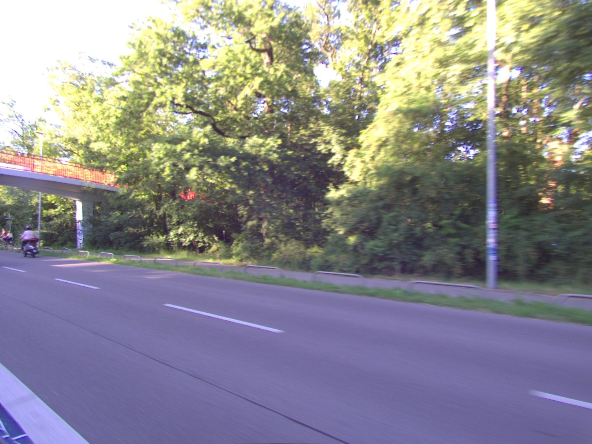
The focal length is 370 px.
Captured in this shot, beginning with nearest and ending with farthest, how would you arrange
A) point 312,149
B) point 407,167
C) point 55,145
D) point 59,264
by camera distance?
point 407,167 < point 59,264 < point 312,149 < point 55,145

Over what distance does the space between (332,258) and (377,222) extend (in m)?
2.24

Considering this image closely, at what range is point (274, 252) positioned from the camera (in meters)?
16.0

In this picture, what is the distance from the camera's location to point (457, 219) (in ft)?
38.2

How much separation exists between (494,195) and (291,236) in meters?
7.64

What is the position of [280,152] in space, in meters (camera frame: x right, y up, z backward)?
(-0.64, 2.77, -15.26)

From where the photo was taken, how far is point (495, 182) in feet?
32.4

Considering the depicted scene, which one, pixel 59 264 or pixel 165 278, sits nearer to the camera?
pixel 165 278

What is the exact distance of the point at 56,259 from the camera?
17760mm

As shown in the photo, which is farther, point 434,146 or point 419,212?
point 434,146

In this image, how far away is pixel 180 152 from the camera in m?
13.4

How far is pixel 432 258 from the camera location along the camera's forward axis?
10.9m

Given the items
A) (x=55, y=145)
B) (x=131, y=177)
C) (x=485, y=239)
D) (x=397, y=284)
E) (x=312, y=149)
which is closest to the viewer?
(x=397, y=284)

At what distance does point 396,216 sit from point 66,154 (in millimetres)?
45025

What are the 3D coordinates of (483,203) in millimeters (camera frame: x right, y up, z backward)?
(6049, 582, -12186)

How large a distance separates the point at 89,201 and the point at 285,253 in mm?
22965

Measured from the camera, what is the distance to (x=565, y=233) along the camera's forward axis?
34.2 ft

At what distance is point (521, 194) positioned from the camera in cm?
1177

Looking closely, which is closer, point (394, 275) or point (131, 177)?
point (394, 275)

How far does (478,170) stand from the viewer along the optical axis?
1192 cm

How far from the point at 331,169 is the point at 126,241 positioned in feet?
51.8

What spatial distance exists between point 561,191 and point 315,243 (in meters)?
8.63

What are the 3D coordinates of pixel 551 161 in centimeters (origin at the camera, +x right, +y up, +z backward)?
(905, 210, -1344)
